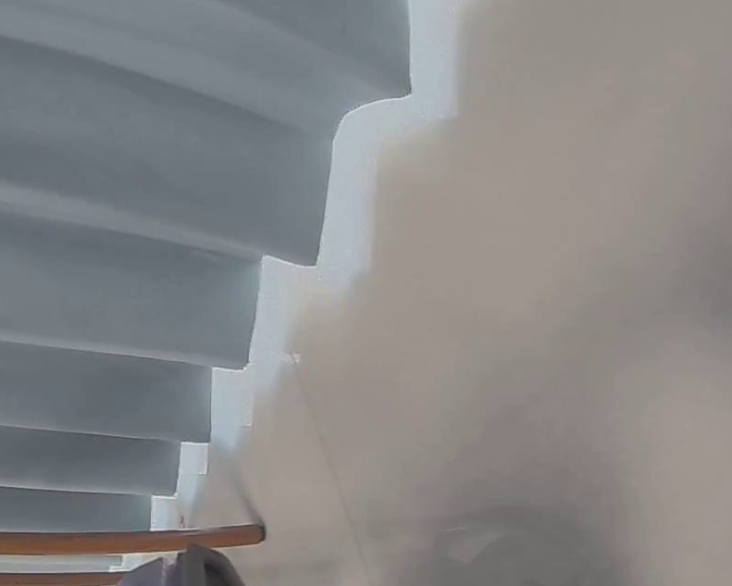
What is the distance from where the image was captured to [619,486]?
0.30m

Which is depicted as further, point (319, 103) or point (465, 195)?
point (319, 103)

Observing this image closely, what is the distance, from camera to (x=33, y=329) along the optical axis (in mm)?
459

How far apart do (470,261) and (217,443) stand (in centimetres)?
50.6

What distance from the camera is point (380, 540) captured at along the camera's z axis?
430mm

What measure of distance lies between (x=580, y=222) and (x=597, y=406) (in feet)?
0.41

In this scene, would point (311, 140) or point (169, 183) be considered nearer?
point (169, 183)

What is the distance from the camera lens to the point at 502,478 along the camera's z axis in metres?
0.36

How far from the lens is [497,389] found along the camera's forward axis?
14.97 inches

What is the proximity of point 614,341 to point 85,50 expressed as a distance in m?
0.48

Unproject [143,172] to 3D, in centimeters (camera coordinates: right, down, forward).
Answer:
(-20.3, -11.8, 41.5)

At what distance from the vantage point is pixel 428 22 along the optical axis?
489 mm

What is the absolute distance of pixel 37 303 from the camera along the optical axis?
46.0cm

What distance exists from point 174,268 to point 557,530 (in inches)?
19.33

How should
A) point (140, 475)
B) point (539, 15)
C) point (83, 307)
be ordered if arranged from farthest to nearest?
point (140, 475), point (83, 307), point (539, 15)

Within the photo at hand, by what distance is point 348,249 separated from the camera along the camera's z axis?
548 mm

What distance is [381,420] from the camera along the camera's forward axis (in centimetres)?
46.5

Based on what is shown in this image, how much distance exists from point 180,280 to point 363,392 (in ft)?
0.89

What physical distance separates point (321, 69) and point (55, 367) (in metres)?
0.52

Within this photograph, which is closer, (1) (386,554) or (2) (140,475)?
(1) (386,554)

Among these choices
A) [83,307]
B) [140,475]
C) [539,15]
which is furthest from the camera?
[140,475]

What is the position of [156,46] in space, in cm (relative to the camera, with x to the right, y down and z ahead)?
(-17.9, -23.6, 39.3)

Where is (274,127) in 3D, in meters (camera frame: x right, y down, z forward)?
(-0.092, -0.182, 0.512)
